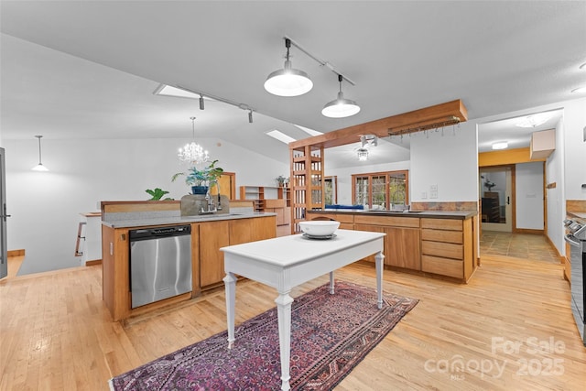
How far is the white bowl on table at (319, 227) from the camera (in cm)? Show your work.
Endpoints: (299, 225), (339, 224)
Actual span: about 33.1 cm
Span in pixels = sqrt((339 - 299)^2 + (225 - 224)^2) = 40 px
Focal length: about 250 px
Depth = focal length * actual span / span in pixels = 250 * 33.1 / 40 = 206.9 cm
